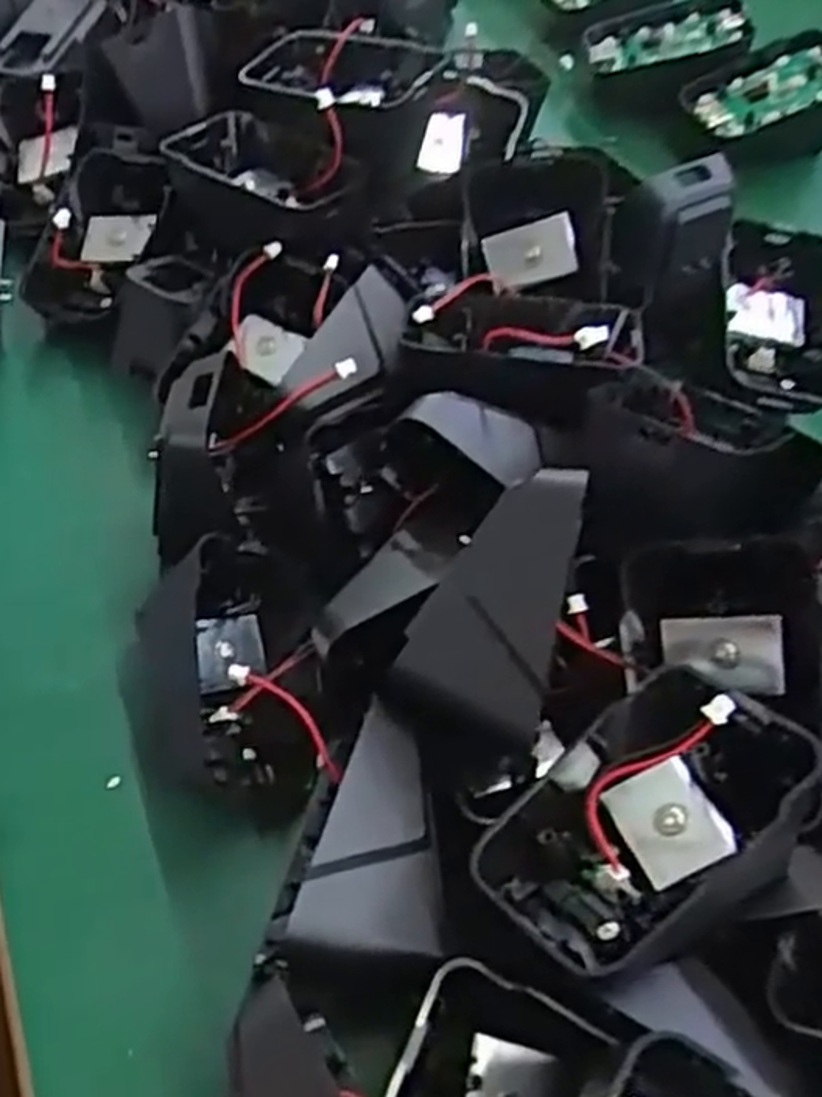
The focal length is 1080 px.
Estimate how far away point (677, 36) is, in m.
0.49
